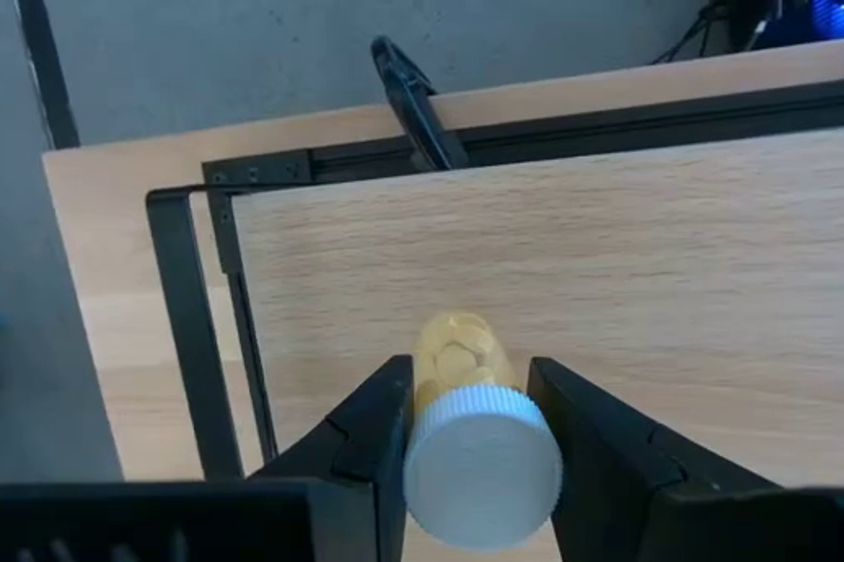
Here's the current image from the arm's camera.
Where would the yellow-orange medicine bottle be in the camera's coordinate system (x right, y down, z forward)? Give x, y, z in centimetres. 0.8, 1.1, 11.5
